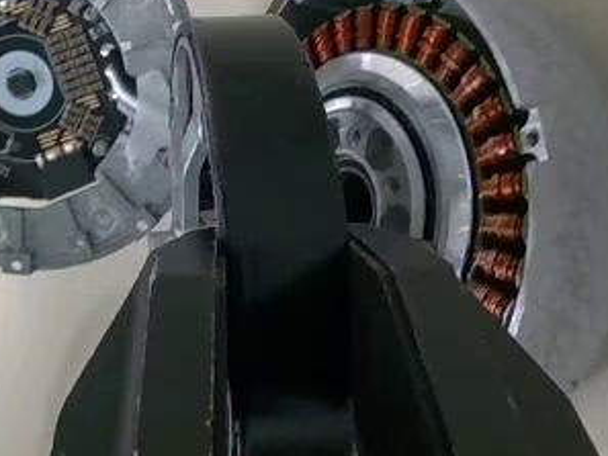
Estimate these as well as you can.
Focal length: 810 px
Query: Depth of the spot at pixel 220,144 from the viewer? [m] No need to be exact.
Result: 0.09 meters
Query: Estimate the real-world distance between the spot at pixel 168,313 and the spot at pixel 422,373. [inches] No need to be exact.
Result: 1 inch
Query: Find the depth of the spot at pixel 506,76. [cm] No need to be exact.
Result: 13 centimeters
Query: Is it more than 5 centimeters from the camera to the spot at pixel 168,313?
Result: Yes
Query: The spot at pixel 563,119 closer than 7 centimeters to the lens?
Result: No
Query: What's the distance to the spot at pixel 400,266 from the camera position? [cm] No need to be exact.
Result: 8 centimeters
